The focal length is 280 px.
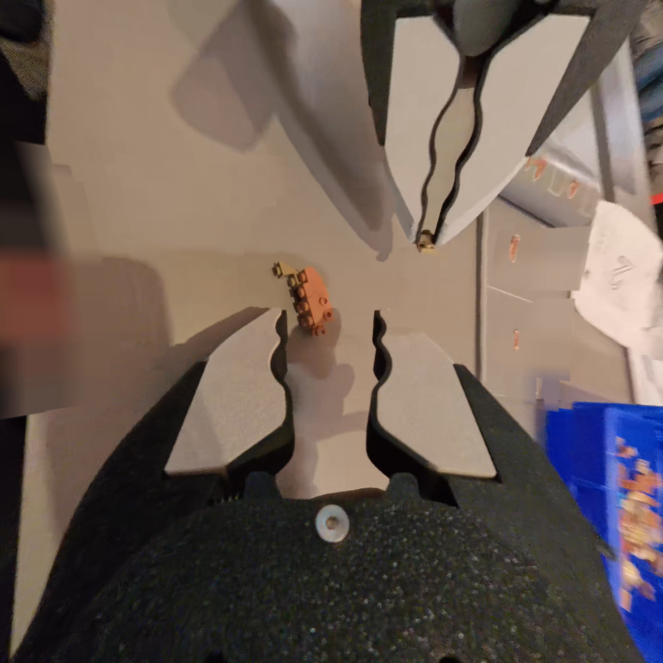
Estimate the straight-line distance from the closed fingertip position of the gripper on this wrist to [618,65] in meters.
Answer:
0.730

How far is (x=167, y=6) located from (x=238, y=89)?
48 millimetres

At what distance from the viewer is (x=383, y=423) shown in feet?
0.239

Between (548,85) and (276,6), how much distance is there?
7.03 inches

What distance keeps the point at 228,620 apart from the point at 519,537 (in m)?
0.051

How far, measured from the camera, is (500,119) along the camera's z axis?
4.50 inches

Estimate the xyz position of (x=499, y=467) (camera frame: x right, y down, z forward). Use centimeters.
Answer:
(3.8, 3.1, 6.3)

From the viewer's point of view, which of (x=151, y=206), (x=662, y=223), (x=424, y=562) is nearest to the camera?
(x=424, y=562)

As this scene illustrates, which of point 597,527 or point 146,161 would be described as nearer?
point 146,161

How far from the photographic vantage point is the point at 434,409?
77mm

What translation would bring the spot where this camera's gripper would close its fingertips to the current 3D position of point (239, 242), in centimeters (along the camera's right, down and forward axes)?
(-5.0, -3.9, 0.9)

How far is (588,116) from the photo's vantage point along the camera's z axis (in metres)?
0.390

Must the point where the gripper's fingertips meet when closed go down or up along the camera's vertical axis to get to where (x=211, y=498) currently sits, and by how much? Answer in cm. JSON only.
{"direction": "down", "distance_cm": 4.4}

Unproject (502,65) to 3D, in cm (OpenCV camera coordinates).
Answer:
(6.4, -10.0, 10.5)

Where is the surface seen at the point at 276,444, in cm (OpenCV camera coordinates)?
(-1.4, 2.8, 7.0)

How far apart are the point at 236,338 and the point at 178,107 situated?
0.438ft

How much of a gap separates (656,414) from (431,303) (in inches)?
7.66

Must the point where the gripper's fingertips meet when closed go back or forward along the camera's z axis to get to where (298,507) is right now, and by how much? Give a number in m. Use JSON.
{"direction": "back", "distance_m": 0.092}

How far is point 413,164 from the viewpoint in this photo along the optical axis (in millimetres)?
133

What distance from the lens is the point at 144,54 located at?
14.0 centimetres

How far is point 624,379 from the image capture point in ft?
1.171

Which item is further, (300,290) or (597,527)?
(597,527)

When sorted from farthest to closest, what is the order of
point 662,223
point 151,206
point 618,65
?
point 662,223 → point 618,65 → point 151,206

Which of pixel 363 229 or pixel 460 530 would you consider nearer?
pixel 460 530

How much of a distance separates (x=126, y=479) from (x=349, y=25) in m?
0.299

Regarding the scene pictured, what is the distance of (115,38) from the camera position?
0.134m

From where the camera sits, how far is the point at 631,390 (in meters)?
0.363
